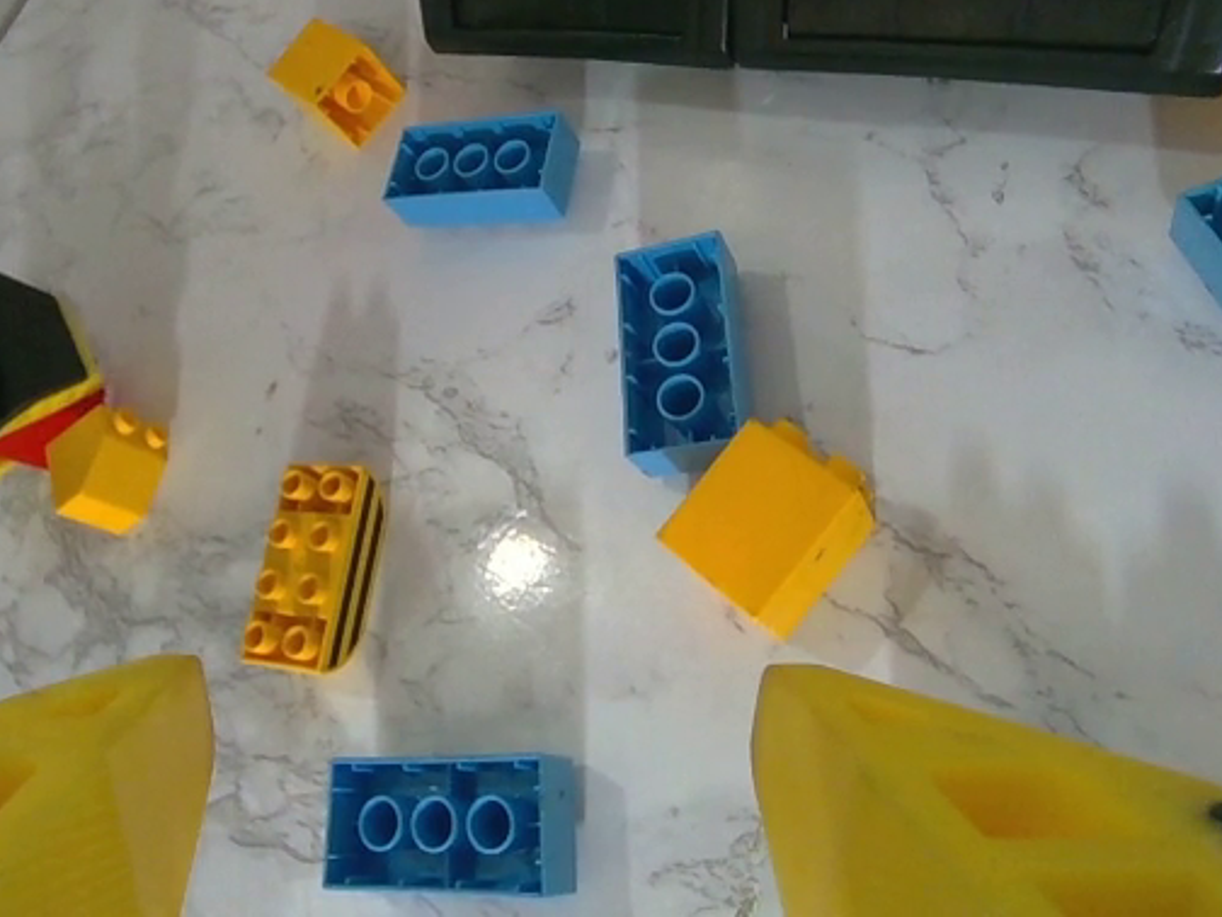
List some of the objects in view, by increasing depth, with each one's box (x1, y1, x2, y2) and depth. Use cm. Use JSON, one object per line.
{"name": "yellow toy brick", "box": [659, 420, 873, 638], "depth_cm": 22.2}
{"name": "blue toy brick", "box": [322, 754, 577, 898], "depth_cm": 23.7}
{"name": "blue toy brick", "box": [616, 230, 752, 475], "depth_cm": 26.1}
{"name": "yellow toy brick", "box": [242, 463, 386, 674], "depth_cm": 29.0}
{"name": "blue toy brick", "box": [383, 112, 579, 228], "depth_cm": 32.0}
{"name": "yellow toy brick", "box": [269, 19, 405, 148], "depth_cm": 37.2}

